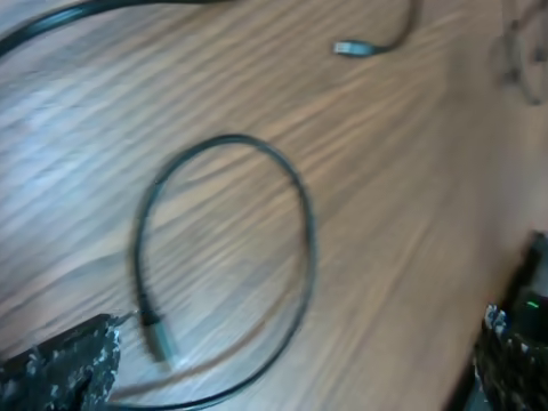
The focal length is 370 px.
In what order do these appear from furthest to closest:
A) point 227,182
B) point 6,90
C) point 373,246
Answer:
point 373,246 > point 227,182 > point 6,90

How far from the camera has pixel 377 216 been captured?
310 millimetres

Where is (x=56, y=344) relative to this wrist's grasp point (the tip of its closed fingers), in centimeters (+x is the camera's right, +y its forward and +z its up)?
(-5.0, -1.7, 0.6)

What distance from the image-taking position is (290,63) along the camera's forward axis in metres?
0.249

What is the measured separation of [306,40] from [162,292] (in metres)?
0.189

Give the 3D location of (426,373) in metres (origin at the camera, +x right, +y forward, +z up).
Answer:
(0.157, 0.367, -0.173)

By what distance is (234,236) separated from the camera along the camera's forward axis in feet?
0.750

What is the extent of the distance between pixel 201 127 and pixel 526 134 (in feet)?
1.670

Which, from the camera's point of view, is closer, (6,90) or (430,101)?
(6,90)

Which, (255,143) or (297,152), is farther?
(297,152)

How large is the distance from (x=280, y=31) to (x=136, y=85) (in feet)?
0.341

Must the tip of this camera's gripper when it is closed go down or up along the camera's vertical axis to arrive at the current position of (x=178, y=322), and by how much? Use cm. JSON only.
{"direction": "down", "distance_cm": 3.1}

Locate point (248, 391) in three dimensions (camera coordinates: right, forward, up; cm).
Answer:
(-1.6, 23.9, -11.9)

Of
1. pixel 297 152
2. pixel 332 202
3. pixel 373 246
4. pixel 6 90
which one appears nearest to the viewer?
pixel 6 90

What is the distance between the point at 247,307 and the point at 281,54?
0.165m

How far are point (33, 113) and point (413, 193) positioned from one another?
0.294m

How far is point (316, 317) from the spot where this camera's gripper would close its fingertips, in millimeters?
186

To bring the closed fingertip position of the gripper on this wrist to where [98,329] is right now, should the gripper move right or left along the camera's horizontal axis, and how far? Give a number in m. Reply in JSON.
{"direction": "left", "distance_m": 0.047}

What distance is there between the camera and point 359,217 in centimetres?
29.7

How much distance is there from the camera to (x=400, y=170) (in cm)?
32.7

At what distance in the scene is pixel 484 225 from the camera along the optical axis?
0.435m

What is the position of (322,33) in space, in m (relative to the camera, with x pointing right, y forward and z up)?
(0.035, 0.265, 0.124)

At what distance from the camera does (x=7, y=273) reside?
164 millimetres

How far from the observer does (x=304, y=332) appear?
26.5 cm

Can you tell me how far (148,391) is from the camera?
0.659 ft

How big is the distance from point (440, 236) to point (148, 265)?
295 mm
